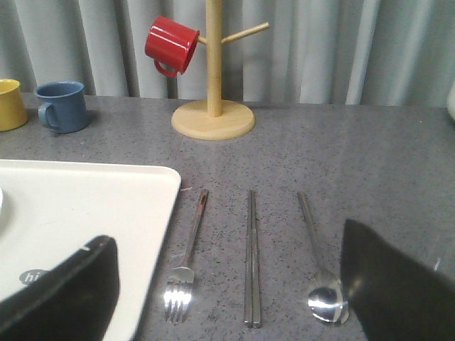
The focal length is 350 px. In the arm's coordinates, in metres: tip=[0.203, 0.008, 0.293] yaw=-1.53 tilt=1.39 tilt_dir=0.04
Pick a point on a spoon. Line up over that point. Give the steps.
Spoon: pixel (326, 298)
Going straight down, the gripper lands: below the image
Gap right in the image: about 0.079 m
Gap up in the image: about 0.128 m
Image right, in the arm's axes = (cos(yaw), sin(yaw)) = (cos(-1.53), sin(-1.53)) = (0.041, -0.999)
Image up, in the arm's axes = (-sin(yaw), cos(yaw)) = (0.999, 0.041)
Move = gap right * image right + gap up * image up = 0.079 * (0.041, -0.999) + 0.128 * (0.999, 0.041) = (0.131, -0.074) m
Target = tip + move = (0.203, 0.008) + (0.131, -0.074) = (0.334, -0.066) m
Distance to move = sqrt(0.131^2 + (-0.074)^2) = 0.150 m
Already lined up (within 0.02 m)? 0.150 >= 0.02, so no
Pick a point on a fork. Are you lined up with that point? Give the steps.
Fork: pixel (185, 260)
Going straight down, the gripper lands: below the image
Gap right in the image: about -0.052 m
Gap up in the image: about 0.169 m
Image right, in the arm's axes = (cos(yaw), sin(yaw)) = (cos(-1.53), sin(-1.53)) = (0.041, -0.999)
Image up, in the arm's axes = (-sin(yaw), cos(yaw)) = (0.999, 0.041)
Move = gap right * image right + gap up * image up = -0.052 * (0.041, -0.999) + 0.169 * (0.999, 0.041) = (0.167, 0.059) m
Target = tip + move = (0.203, 0.008) + (0.167, 0.059) = (0.370, 0.067) m
Distance to move = sqrt(0.167^2 + 0.059^2) = 0.177 m
Lined up (within 0.02 m)? 0.177 >= 0.02, so no
